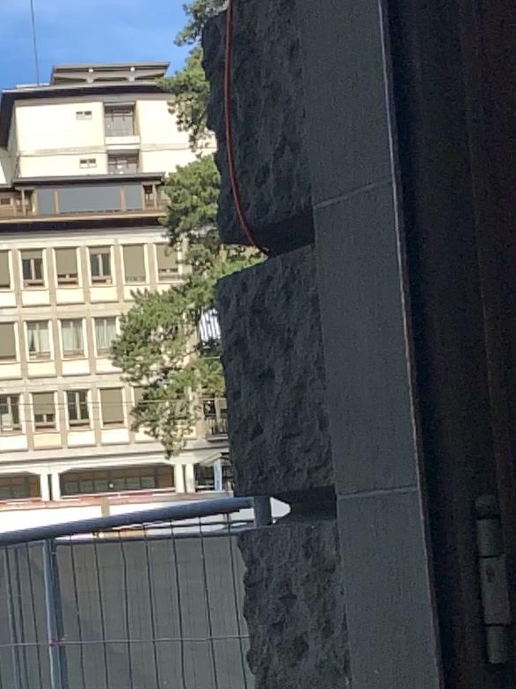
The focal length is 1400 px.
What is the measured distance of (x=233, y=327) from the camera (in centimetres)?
279

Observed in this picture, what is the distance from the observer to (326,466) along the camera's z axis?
247 centimetres

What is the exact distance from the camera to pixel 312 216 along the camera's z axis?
251cm

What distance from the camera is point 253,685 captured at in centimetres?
264

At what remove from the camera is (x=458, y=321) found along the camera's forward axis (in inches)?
79.1

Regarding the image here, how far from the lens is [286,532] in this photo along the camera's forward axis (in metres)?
2.54

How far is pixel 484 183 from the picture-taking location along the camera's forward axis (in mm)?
2000

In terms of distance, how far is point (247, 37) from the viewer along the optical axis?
276 centimetres
